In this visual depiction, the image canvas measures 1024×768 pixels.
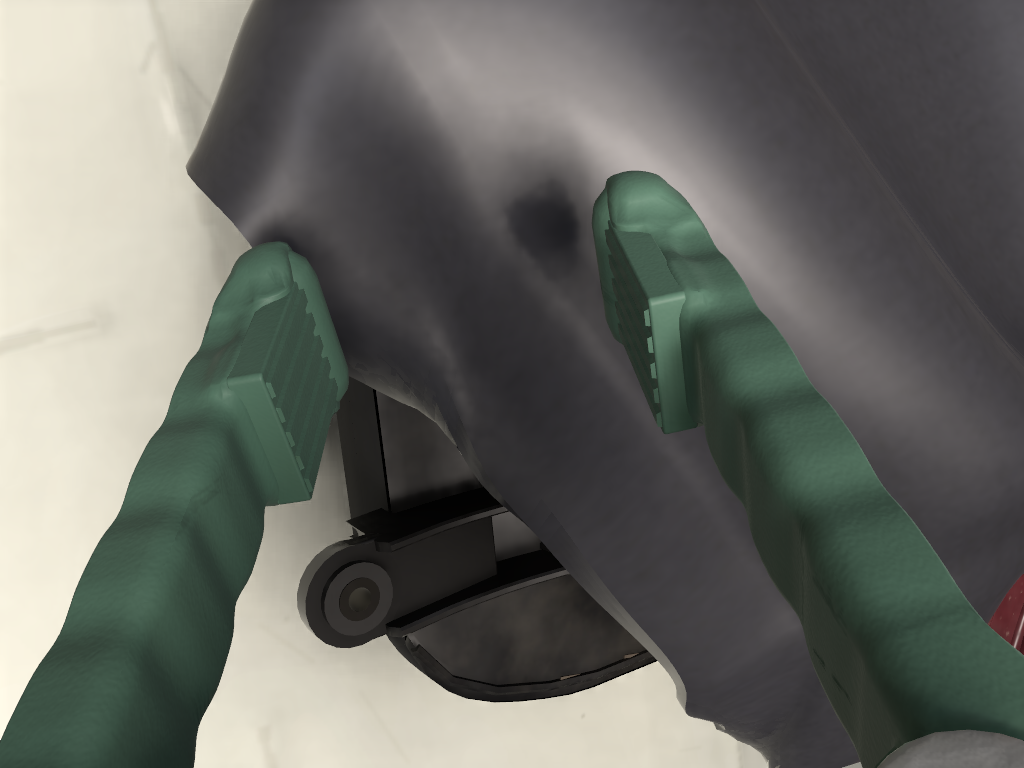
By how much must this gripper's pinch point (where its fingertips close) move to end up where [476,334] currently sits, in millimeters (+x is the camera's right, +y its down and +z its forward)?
(0, 5, 51)

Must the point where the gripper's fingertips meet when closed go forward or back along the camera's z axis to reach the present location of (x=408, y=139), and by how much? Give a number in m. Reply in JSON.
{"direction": "forward", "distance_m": 0.038}

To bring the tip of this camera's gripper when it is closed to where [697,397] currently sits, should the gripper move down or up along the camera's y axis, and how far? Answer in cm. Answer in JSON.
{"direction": "down", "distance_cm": 1.9}

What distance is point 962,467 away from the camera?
0.262 meters

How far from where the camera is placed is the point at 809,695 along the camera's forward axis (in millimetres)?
321

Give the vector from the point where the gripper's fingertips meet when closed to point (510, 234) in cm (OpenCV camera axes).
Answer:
(0.8, -2.0, 5.5)

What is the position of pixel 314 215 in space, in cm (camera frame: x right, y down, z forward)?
(-4.2, -3.6, 20.2)

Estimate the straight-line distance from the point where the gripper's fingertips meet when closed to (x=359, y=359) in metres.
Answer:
0.057

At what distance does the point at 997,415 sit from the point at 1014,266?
0.091 metres

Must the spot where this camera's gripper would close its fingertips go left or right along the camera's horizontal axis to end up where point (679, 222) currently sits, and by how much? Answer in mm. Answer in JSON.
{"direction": "right", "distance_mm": 36}

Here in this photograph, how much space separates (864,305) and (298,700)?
10.19 inches

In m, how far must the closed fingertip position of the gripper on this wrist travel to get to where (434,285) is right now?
0.046

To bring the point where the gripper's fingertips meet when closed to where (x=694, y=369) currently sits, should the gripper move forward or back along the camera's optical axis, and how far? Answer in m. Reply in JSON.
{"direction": "back", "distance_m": 0.035}

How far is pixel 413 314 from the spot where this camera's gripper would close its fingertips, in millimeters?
45

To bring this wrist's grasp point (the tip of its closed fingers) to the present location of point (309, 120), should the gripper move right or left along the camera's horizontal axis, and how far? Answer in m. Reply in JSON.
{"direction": "left", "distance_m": 0.034}

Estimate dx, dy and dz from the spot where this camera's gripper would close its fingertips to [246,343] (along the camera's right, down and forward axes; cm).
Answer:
(-3.3, 1.1, -2.8)

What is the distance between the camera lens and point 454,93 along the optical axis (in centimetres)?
21.5

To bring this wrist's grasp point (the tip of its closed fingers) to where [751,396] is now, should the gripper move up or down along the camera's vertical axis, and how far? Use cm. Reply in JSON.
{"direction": "down", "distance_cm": 1.9}

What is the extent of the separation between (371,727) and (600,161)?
26.7cm

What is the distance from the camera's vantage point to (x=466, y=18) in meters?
0.212
